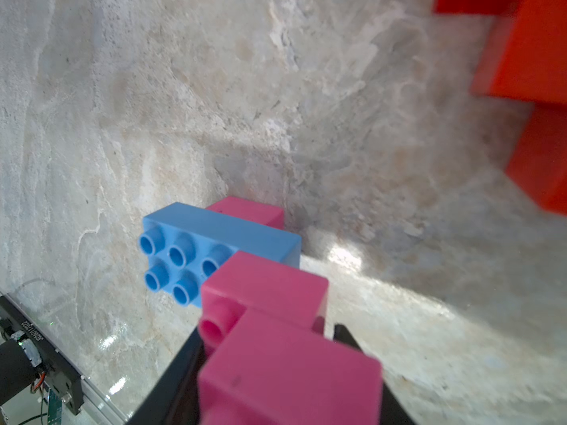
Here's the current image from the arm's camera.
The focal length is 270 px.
### Subtracting the camera distance of the pink brick near <277, 376> from that of the blue brick near <189, 239>, is the result positive or negative?
positive

### After turning this image 90 degrees to the right, is the blue brick near <189, 239> in the bottom or top half?
top

### If a robot told to pick up whichever of the pink brick near <277, 376> or the blue brick near <189, 239> is on the left grabbed the wrong one, which did it grab?
the pink brick

### Suppose one were moved onto the camera's line of sight to the other, both keeping their distances. Which of the blue brick near <189, 239> or the pink brick near <277, 376> would be blocked?
the blue brick

